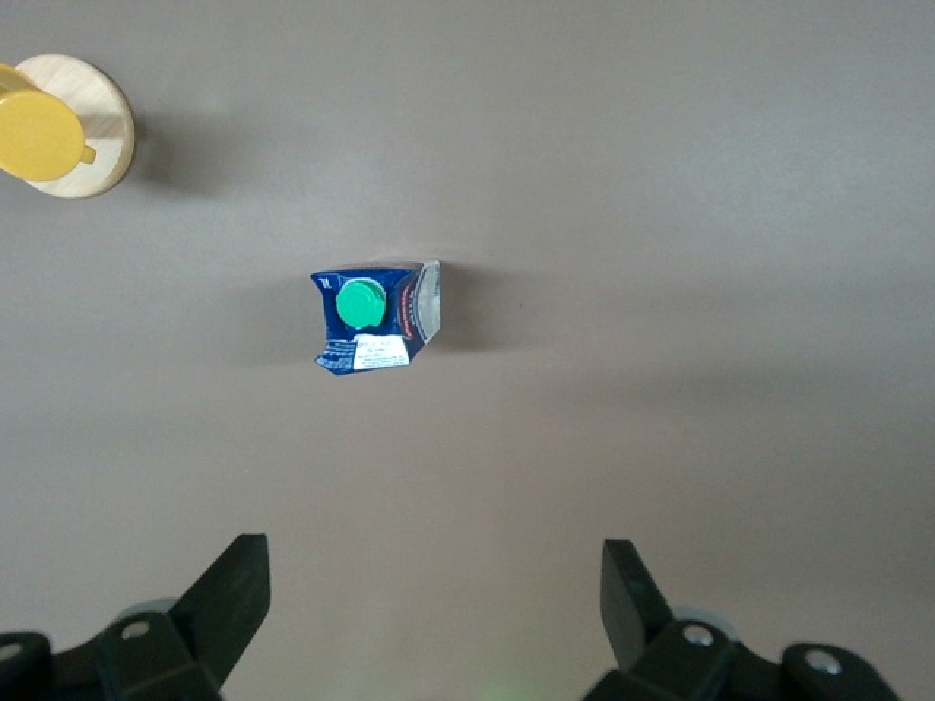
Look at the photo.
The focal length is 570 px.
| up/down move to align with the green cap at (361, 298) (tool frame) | up: 3.2 in |
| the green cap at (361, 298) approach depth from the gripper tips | 8.8 in |
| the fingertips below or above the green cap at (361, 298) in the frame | below |
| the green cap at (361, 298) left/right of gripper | left |
